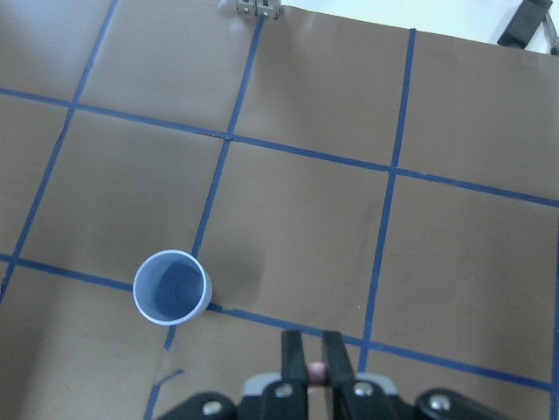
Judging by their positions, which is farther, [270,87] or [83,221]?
[270,87]

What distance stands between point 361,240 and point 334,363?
428 millimetres

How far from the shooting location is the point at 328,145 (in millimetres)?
586

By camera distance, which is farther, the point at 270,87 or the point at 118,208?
the point at 270,87

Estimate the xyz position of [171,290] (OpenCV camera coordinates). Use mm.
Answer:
(-143, 104, 530)

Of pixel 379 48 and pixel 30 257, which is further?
pixel 379 48

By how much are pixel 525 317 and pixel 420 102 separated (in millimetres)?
325

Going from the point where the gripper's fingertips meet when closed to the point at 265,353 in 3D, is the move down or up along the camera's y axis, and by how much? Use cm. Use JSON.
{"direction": "down", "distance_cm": 12.5}

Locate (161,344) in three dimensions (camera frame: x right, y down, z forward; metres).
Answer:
(-0.154, 0.172, 0.522)

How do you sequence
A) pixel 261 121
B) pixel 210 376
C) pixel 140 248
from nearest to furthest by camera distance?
pixel 210 376 → pixel 140 248 → pixel 261 121

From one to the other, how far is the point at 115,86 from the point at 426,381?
1.972 ft

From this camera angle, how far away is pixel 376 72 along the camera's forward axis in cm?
61.5

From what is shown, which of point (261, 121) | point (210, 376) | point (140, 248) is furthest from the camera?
point (261, 121)

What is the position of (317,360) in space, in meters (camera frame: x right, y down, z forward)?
(0.046, 0.188, 0.511)

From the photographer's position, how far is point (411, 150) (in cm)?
58.1

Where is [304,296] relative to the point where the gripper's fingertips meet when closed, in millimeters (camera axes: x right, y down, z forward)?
(19, 55, 372)

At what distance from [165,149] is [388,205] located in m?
0.33

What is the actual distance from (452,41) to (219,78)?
364 mm

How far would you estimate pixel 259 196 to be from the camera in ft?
1.87

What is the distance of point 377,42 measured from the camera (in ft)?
2.06

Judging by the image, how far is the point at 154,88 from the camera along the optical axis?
616 mm

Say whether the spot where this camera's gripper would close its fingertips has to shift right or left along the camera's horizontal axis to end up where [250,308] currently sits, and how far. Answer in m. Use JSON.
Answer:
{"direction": "left", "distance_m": 0.052}

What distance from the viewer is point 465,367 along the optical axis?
0.51 meters

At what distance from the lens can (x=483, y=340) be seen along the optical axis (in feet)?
1.68

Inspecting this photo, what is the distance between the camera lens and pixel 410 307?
1.725 feet

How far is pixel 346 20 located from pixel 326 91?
130 mm

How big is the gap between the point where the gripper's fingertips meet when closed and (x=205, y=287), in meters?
0.30
